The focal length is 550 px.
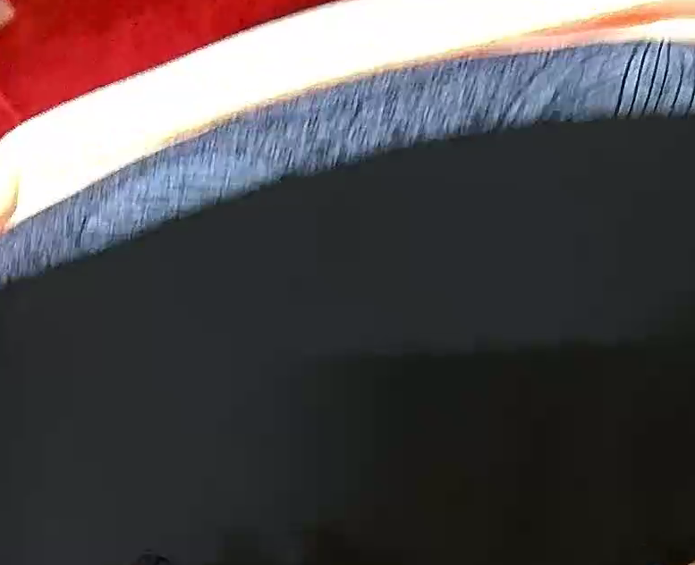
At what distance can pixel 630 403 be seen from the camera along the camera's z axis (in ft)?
0.414

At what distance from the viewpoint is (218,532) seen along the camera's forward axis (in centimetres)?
14.4

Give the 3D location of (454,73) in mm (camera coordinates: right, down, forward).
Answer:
(33, -70, 171)

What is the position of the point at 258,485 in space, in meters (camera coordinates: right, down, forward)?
(-0.026, 0.056, 0.146)

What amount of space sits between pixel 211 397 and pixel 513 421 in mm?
88

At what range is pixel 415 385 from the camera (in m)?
0.142

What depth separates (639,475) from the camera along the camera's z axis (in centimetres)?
11.9

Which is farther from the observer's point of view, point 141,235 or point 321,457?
point 141,235

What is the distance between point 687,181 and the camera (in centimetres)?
14.2

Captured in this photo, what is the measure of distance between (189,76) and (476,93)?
120mm

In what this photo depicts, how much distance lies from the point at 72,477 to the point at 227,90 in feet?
0.508

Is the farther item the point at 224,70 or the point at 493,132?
the point at 224,70

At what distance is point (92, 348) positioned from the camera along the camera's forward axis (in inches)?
6.99

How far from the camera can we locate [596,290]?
0.455ft

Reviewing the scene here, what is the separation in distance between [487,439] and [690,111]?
0.126 metres

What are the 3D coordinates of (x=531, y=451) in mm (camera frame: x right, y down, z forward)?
(47, 42, 129)

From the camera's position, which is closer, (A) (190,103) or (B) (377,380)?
(B) (377,380)

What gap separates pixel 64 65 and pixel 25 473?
0.546 ft

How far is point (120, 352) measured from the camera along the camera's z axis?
174mm

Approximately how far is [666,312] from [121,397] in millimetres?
169

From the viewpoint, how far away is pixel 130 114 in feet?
0.724
